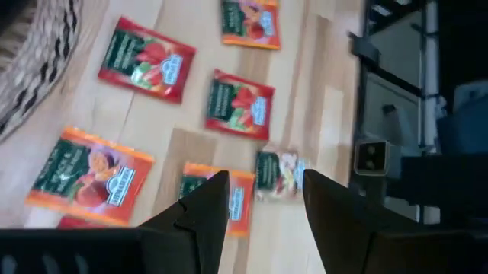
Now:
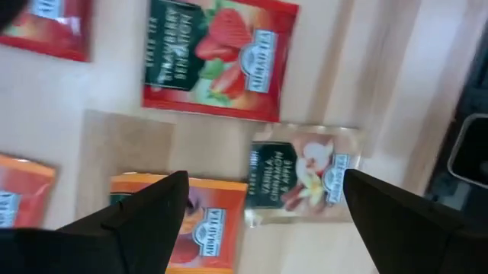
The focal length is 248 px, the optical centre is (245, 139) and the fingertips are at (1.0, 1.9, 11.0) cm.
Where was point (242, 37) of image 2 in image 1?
[251, 99]
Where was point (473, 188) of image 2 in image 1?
[366, 177]
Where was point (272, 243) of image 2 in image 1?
[269, 216]
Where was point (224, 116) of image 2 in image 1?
[243, 136]
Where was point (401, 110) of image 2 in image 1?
[326, 139]
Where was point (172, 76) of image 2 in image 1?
[219, 114]
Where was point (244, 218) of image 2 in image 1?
[253, 196]
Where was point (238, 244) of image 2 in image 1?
[250, 214]
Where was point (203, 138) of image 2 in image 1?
[232, 147]
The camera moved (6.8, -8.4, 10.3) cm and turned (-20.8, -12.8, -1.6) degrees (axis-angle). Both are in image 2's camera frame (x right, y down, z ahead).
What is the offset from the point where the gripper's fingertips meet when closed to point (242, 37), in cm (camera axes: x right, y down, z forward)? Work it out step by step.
Same point in image 1: (251, 99)
Lens distortion: small
Without the rotation = (251, 99) rotated by (20.8, 12.8, 1.6) degrees = (316, -7)
Parallax in x = 316 - 242 = 74 px
Pixels from centre = 316 - 245 = 71 px
Depth = (focal length × move right - pixels from centre × move ahead) / parallax = (248 × 6.8 - 71 × 10.3) / 74 = (1686.4 - 731.3) / 74 = 955.1 / 74 = 12.9 cm
Right of the camera = (x - centre x) × depth / focal length = (242 - 245) × 12.9 / 248 = -0.2 cm
Down from the camera = (y - centre y) × depth / focal length = (37 - 139) × 12.9 / 248 = -5.3 cm
From the fingertips = (right, down, depth) - fingertips = (-0.2, -5.3, 12.9) - (1.0, 1.9, 11.0) = (-1.2, -7.2, 1.9) cm
Between the fingers? no
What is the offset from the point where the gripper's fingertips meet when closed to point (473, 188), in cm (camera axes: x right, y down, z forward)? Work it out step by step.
Same point in image 1: (366, 177)
Lens distortion: small
Without the rotation = (366, 177) rotated by (20.8, 12.8, 1.6) degrees = (446, 89)
Parallax in y = 89 - 188 = -99 px
Pixels from centre = 89 - 139 = -50 px
Depth = (focal length × move down - pixels from centre × move ahead) / parallax = (248 × (-8.4) - (-50) × 10.3) / (-99) = (-2083.2 - (-515)) / (-99) = -1568.2 / (-99) = 15.8 cm
Right of the camera ≈ 14.7 cm
Down from the camera ≈ 3.2 cm
From the fingertips = (right, down, depth) - fingertips = (14.7, 3.2, 15.8) - (1.0, 1.9, 11.0) = (13.7, 1.3, 4.8) cm
Between the fingers? no
